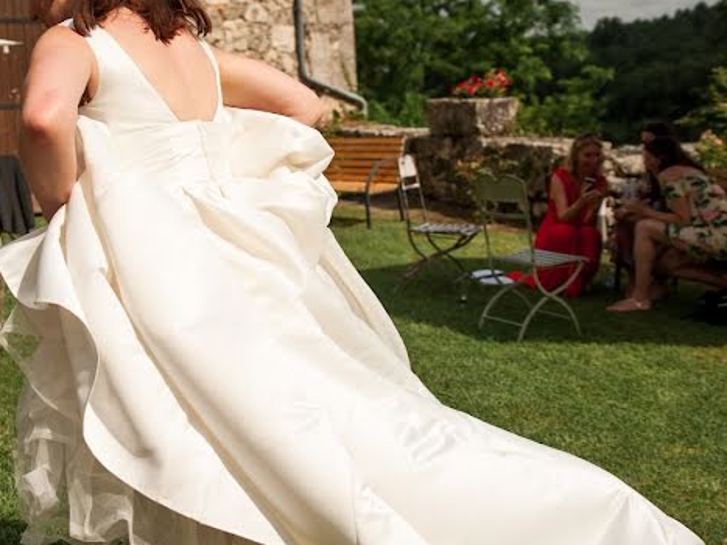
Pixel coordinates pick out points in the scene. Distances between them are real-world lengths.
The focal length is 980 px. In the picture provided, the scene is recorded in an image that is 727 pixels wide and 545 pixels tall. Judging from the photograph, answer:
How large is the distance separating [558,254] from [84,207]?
4.95 metres

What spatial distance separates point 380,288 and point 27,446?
5.58 meters

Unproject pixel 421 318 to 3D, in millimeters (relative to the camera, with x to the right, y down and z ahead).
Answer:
(391, 322, 6889)

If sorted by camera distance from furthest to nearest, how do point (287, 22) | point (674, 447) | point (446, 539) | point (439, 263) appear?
point (287, 22)
point (439, 263)
point (674, 447)
point (446, 539)

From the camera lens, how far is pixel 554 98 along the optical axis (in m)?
30.3

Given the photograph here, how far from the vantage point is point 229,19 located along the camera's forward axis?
13.7m

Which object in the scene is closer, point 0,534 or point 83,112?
point 83,112

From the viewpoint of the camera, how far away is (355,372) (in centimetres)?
226

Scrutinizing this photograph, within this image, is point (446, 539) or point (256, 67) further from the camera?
point (256, 67)

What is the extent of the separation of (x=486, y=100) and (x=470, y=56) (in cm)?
2257

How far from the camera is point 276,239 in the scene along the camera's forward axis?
239 centimetres

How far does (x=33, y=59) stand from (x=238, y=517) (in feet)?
3.73

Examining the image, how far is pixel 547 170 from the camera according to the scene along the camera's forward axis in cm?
1033

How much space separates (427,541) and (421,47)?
31813 millimetres

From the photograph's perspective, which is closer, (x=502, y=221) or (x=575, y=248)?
(x=575, y=248)

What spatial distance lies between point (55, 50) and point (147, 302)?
629 millimetres

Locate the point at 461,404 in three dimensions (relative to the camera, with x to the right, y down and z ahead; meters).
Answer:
(0.50, 0.68, 5.10)

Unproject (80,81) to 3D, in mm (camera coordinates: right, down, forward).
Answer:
(-654, -440, 2237)

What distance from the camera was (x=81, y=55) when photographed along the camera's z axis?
7.46ft

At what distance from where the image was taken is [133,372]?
83.1 inches

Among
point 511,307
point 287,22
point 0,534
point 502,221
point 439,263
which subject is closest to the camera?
point 0,534

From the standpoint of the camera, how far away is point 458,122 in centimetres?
1200

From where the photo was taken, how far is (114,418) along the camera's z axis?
2.11 metres
